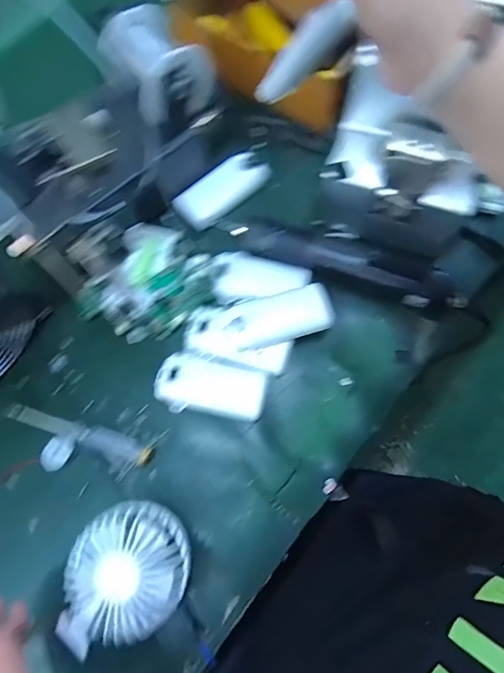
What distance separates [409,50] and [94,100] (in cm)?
30.4

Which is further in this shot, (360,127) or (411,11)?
(360,127)

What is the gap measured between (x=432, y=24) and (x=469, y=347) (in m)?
1.059

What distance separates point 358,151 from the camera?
0.380 m

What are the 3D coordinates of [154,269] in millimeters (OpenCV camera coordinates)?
(-95, -65, 421)

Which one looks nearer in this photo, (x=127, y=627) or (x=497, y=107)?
(x=497, y=107)

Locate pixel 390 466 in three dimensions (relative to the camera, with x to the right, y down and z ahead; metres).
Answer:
(0.330, 0.311, 1.031)

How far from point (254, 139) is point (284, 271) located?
16.8cm

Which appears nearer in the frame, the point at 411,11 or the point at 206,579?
the point at 411,11

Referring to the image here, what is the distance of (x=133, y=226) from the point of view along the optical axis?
16.69 inches

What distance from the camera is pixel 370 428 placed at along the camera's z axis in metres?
0.381

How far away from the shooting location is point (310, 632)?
331 mm

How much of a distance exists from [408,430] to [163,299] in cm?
86.7

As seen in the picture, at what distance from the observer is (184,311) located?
1.344 feet

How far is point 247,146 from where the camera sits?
47.6cm

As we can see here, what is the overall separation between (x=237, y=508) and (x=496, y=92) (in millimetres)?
344

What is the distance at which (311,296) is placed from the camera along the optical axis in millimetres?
386

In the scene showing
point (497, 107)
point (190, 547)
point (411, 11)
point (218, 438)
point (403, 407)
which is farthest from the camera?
point (403, 407)

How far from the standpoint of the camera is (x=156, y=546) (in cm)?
32.5

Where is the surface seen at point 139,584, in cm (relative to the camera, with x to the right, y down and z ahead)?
(-8.0, 17.5, 30.7)

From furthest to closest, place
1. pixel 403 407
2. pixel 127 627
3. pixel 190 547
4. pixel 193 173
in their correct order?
1. pixel 403 407
2. pixel 193 173
3. pixel 190 547
4. pixel 127 627

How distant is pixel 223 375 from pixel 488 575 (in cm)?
23.7

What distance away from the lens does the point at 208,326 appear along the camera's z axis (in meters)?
0.396
